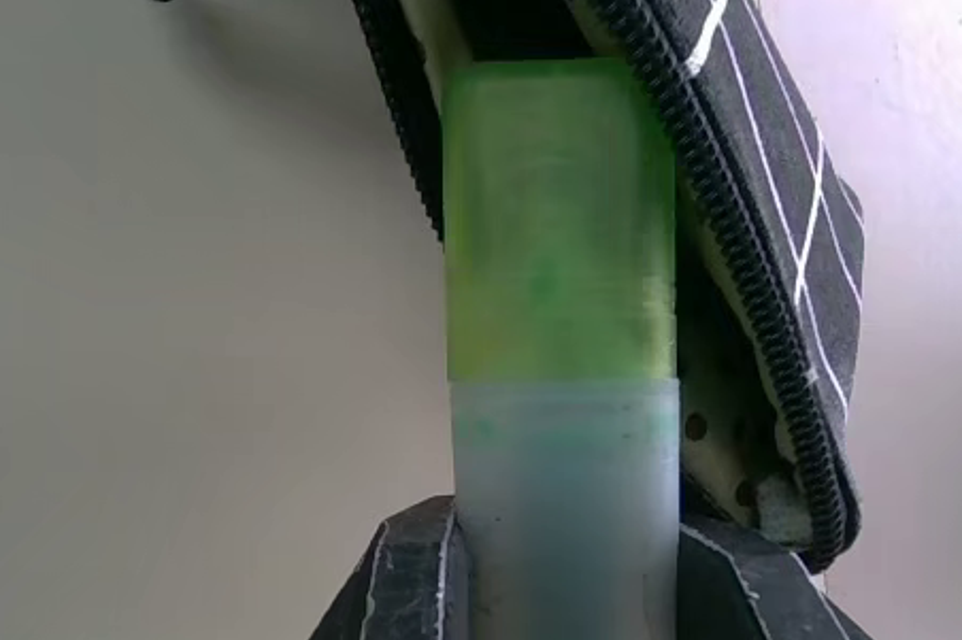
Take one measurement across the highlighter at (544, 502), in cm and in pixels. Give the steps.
True size ≈ 2.3 cm
Opposite edges: (457, 504), (678, 499)
Apparent size = √((678 − 457)² + (504 − 499)²) = 221 px
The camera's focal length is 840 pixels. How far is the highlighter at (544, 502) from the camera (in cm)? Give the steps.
Depth = focal length × true size ÷ apparent size = 840 × 2.3 ÷ 221 = 8.7 cm
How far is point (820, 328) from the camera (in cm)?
9.9
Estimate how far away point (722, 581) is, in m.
0.078
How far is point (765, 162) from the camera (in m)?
0.092
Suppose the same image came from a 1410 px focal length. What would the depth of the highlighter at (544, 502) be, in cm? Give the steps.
Depth = focal length × true size ÷ apparent size = 1410 × 2.3 ÷ 221 = 14.7 cm
